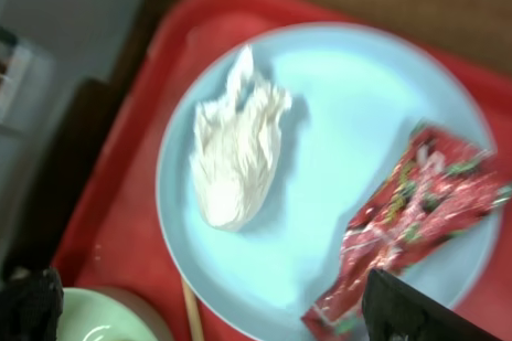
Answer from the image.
Aligning with the pale blue round plate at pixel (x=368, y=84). Lateral correction? Vertical correction? In centimeters, please.
Move 9.1 centimetres to the right and 2.1 centimetres up to align with the pale blue round plate.
How far does the camera sit from the pale blue round plate? In centimeters, please.
Close to 20.9 centimetres.
